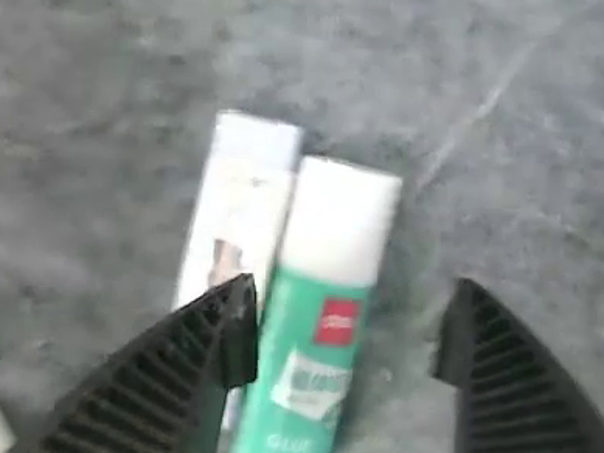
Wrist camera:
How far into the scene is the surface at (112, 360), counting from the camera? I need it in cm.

approximately 10.6 cm

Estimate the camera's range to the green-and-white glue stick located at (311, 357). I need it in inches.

approximately 5.5 in

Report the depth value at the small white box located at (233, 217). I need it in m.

approximately 0.147 m

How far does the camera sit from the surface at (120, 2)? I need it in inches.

approximately 5.7 in

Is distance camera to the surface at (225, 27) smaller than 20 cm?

yes

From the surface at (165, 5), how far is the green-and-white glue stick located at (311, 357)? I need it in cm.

approximately 7.9 cm

